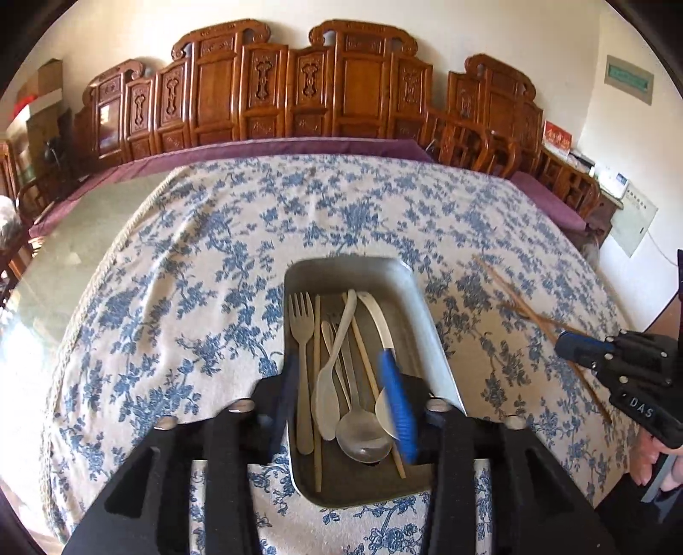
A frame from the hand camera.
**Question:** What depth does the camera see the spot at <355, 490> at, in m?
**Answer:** 0.158 meters

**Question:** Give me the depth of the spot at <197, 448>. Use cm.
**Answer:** 6.3 centimeters

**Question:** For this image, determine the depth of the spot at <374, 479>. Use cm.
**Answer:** 16.6 centimeters

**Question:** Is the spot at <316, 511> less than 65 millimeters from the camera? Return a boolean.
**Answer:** False

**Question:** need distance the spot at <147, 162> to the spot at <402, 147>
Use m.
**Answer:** 1.223 meters

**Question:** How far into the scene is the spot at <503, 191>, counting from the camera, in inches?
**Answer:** 23.2 inches

